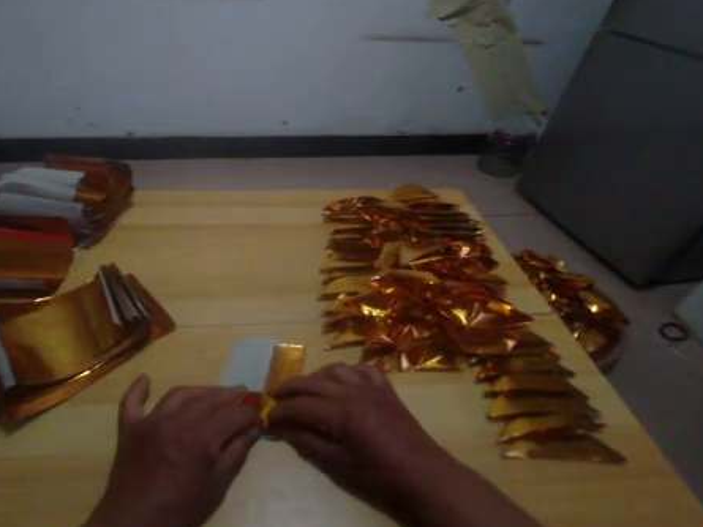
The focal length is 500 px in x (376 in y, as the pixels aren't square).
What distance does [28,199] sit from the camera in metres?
0.530

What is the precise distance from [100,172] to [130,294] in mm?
245

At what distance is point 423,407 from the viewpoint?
48.7 cm

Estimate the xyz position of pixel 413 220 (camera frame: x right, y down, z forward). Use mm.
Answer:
(82, -78, 667)

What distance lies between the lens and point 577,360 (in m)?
0.540

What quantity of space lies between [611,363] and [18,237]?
115.4cm

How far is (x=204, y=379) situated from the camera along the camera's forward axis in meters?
0.473

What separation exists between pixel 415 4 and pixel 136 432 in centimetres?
157.3

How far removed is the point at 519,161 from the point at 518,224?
15.34 inches

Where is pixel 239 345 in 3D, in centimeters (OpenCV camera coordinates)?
(-10.9, 10.1, 50.7)

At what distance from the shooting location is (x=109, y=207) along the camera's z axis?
1.976 ft

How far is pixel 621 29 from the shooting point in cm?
112.2

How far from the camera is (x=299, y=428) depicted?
42.6 centimetres

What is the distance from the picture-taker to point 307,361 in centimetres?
50.1

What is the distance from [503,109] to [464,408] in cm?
168.9

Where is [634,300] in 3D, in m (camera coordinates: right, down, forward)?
(0.750, 0.116, 1.464)

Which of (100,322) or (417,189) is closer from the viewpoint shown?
(100,322)

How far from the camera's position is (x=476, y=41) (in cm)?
151.4

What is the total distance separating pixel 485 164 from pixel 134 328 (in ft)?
5.399
